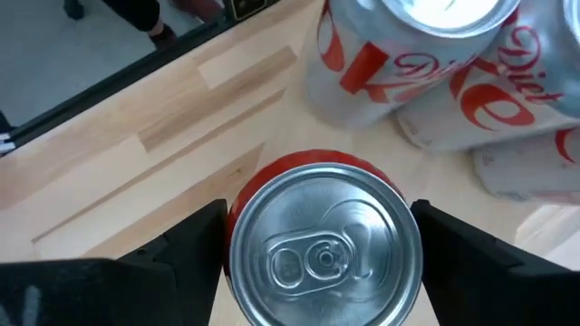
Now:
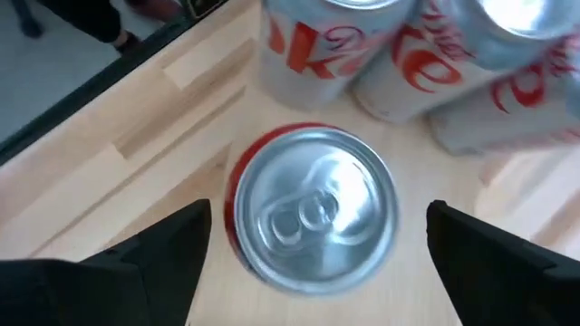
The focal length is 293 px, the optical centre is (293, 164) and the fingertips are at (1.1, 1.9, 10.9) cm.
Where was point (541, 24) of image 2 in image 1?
out of view
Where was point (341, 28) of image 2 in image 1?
[416, 55]
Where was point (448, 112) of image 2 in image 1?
[495, 151]
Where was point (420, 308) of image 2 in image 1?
out of view
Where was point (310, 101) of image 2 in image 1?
[350, 121]
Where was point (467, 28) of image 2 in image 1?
[554, 68]
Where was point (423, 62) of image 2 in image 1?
[491, 98]
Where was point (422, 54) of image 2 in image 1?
[491, 90]
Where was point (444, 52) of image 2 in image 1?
[520, 90]
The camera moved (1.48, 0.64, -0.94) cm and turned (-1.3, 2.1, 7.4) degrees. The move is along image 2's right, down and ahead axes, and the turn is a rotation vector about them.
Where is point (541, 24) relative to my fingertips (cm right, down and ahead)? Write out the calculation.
Match in image 1: out of view, so can't triangulate
Depth by eye ≈ 10.9 cm
Right of the camera = (x - centre x) · depth / focal length = (541 - 293) · 10.9 / 293 = 9.2 cm
Down from the camera = (y - centre y) · depth / focal length = (24 - 164) · 10.9 / 293 = -5.2 cm
From the fingertips = (right, down, depth) - fingertips = (9.2, -5.2, 10.9) - (1.1, 1.9, 10.9) = (8.1, -7.1, 0.0) cm
Would closing now pinch that exact spot? no
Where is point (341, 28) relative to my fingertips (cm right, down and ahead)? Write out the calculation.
Match in image 1: (416, 55)
Lens distortion: small
Corrected for the turn = (416, 55) rotated by (1.3, -2.1, -7.4) degrees = (389, 35)
Shift in x = 389 - 341 = 48 px
Pixels from centre = 389 - 293 = 96 px
Depth = (focal length · move right - pixels from centre · move ahead) / shift = (293 · 1.48 - 96 · (-0.94)) / 48 = (433.64 - (-90.24)) / 48 = 523.88 / 48 = 10.9 cm
Right of the camera = (x - centre x) · depth / focal length = (341 - 293) · 10.9 / 293 = 1.8 cm
Down from the camera = (y - centre y) · depth / focal length = (28 - 164) · 10.9 / 293 = -5.1 cm
From the fingertips = (right, down, depth) - fingertips = (1.8, -5.1, 10.9) - (1.1, 1.9, 10.9) = (0.7, -7.0, 0.0) cm
Would closing now pinch that exact spot? no
